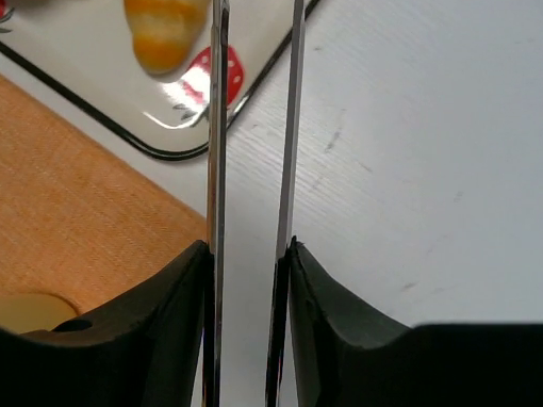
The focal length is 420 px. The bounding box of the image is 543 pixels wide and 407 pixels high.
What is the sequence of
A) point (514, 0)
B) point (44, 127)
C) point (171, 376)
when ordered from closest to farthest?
point (171, 376)
point (44, 127)
point (514, 0)

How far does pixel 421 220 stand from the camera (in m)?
0.324

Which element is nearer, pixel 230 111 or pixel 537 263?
pixel 230 111

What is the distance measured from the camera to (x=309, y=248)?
1.057 ft

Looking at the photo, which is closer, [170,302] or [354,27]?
[170,302]

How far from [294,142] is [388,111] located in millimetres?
76

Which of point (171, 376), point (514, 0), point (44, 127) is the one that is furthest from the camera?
point (514, 0)

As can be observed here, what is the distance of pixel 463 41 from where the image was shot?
0.318 metres

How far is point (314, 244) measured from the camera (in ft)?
1.056

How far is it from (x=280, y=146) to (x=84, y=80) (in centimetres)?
15.4

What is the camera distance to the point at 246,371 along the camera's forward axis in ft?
1.063

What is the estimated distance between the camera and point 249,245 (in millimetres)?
320

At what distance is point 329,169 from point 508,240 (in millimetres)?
152

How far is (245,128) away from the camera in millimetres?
316

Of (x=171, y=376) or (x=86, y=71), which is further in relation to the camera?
(x=86, y=71)

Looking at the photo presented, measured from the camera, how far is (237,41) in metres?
0.308

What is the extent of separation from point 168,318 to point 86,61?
0.928 feet

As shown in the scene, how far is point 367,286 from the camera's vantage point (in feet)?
1.066

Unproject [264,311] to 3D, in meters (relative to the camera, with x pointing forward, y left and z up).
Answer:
(0.323, 0.005, -0.084)

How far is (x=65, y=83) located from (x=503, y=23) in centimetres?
33.5

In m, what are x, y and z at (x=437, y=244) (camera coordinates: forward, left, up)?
(0.325, -0.129, -0.032)

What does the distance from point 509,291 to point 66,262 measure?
34.3 centimetres

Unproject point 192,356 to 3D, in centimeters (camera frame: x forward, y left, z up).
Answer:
(11.1, 2.1, -4.1)
